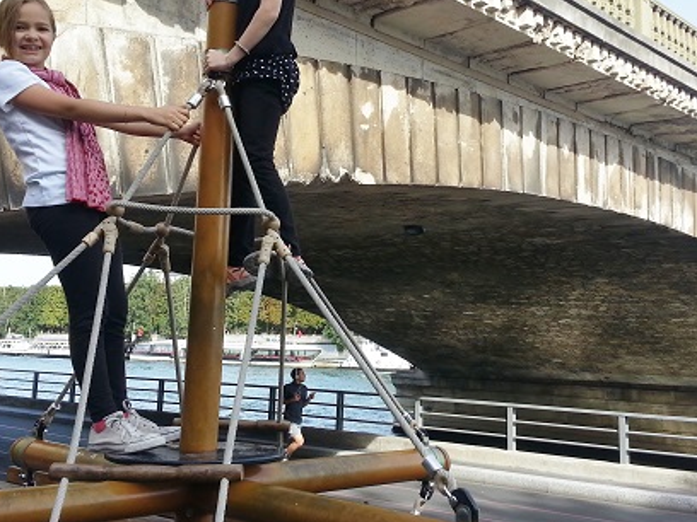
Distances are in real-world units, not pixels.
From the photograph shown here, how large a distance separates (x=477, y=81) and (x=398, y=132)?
1.97 meters

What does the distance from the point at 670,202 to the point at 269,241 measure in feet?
44.1

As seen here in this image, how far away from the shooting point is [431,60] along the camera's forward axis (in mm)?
9689

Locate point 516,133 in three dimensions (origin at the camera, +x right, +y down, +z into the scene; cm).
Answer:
(217, -164, 1096)

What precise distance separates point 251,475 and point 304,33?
6.47 meters

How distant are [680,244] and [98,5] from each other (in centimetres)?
1243

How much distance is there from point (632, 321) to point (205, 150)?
69.4 feet

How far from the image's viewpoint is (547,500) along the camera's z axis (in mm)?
12051

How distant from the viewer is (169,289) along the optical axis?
2974 mm

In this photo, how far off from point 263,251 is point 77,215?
841 millimetres

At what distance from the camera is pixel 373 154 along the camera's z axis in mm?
8550

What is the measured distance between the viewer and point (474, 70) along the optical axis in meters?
10.3

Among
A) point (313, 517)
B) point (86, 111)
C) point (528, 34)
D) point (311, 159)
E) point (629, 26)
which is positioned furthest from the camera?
point (629, 26)

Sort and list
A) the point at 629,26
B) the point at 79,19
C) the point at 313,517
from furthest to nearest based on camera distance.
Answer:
1. the point at 629,26
2. the point at 79,19
3. the point at 313,517

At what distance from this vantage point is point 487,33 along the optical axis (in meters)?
9.57

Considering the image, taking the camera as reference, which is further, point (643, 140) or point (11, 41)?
point (643, 140)

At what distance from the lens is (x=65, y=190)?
2.78m

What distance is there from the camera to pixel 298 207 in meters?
13.4

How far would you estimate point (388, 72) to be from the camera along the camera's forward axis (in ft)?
29.2

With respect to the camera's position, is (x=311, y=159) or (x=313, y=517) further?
(x=311, y=159)

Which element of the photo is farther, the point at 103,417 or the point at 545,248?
the point at 545,248

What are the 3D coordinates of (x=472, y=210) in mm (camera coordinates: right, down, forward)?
(1989, -815, 13734)

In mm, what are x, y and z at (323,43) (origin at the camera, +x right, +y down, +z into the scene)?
(-245, -2151, 8353)
